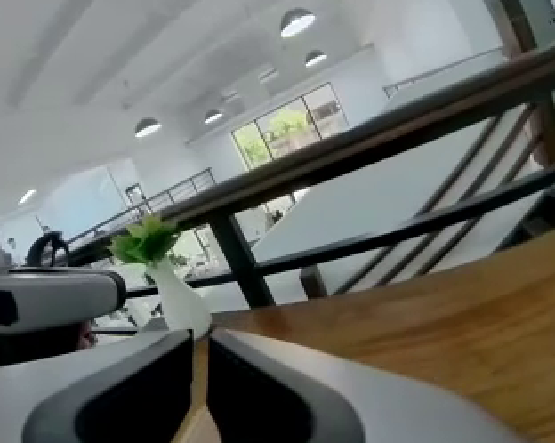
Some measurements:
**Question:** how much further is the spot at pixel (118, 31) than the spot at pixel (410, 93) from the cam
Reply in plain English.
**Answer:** 1.29 m, approximately.

